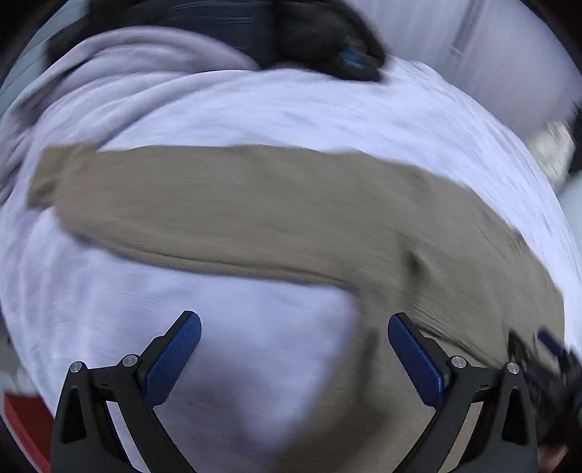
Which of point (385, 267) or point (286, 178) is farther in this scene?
point (286, 178)

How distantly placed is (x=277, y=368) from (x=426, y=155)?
13.10 inches

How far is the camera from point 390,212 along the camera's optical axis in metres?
0.182

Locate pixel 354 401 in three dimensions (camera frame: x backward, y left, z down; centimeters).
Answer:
(-10.8, -3.7, 9.1)

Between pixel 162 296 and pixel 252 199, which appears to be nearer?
pixel 162 296

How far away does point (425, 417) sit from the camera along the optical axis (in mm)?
101

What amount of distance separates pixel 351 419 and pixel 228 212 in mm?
161

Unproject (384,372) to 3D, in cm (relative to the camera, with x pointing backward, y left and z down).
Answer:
(-11.7, -5.8, 7.8)

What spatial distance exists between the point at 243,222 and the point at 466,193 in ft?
0.946

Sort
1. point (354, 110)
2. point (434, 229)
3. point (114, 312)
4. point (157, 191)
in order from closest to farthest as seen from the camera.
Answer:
point (114, 312) → point (157, 191) → point (434, 229) → point (354, 110)

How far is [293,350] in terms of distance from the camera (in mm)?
122

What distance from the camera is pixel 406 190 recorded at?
0.669 ft

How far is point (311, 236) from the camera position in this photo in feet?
0.512

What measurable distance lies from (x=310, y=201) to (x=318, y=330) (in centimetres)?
9.8

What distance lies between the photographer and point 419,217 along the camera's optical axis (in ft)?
0.612

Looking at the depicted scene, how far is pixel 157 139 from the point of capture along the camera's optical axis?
0.198 metres

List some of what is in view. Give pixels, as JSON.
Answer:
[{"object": "bunched lavender blanket", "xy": [127, 80]}]

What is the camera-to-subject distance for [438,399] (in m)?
0.050
